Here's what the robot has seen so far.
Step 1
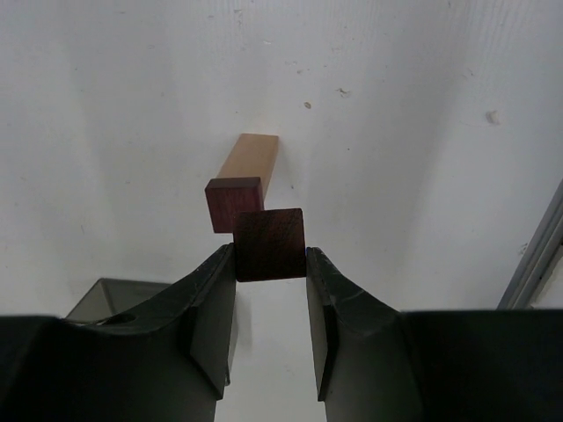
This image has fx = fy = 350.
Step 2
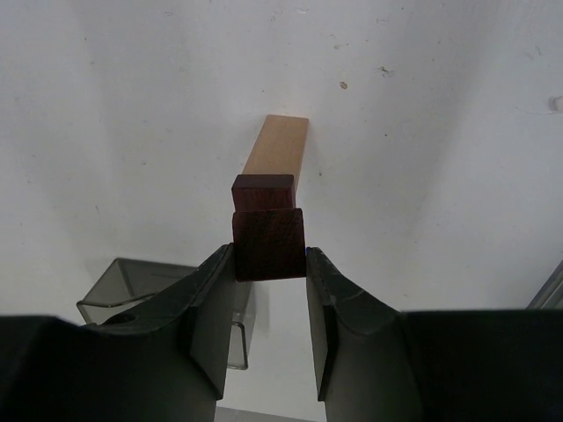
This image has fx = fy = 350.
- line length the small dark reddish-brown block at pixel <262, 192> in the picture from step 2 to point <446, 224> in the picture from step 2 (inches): 7.6
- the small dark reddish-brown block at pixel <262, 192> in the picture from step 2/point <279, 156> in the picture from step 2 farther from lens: point <279, 156> in the picture from step 2
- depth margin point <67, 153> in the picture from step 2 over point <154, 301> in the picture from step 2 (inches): 8.0
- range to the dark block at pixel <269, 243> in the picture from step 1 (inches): 5.7
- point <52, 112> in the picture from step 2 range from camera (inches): 10.5
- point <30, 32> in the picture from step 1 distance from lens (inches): 9.7
